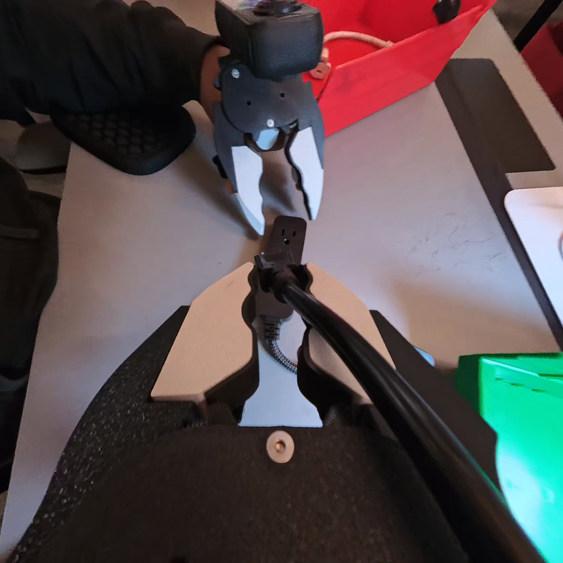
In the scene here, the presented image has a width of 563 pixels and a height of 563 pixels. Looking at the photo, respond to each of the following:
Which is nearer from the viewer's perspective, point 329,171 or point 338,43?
point 329,171

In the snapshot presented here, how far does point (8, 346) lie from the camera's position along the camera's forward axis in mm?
223

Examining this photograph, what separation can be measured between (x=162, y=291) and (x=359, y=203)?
10.55 inches

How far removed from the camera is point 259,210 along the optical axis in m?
0.249

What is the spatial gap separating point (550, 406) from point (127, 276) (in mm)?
473

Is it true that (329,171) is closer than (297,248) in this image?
No

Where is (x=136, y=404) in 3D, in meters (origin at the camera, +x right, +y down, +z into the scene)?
(-0.037, 0.032, 0.061)

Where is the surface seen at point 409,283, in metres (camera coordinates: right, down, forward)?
(0.154, 0.003, 0.284)

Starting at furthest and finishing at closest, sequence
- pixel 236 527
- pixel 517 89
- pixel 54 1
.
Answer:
1. pixel 517 89
2. pixel 54 1
3. pixel 236 527

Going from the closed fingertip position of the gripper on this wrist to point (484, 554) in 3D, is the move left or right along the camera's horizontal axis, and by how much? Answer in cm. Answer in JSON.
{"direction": "right", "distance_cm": 3.2}

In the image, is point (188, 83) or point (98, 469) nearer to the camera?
point (98, 469)

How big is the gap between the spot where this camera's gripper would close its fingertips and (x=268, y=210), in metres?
0.179

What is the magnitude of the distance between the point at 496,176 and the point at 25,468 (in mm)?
638

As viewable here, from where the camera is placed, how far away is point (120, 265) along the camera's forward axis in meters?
0.266

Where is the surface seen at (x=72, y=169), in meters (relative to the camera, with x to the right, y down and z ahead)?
(-0.265, -0.142, 0.300)

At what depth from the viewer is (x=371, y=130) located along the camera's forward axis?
0.358 metres

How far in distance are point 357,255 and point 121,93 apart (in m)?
0.339

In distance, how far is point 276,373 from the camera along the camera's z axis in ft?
0.795

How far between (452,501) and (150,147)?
38.1 cm

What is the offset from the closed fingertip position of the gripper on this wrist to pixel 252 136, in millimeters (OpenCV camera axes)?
(-26, -124, 71)

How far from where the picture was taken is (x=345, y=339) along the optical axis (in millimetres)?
69

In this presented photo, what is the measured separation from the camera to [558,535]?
213 millimetres

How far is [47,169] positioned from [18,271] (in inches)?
9.07

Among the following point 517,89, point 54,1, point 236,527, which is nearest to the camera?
point 236,527

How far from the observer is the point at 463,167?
34.8cm

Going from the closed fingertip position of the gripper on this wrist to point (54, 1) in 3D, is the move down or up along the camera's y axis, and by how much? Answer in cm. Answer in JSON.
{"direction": "up", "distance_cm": 25.2}

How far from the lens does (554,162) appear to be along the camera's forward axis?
0.363 meters
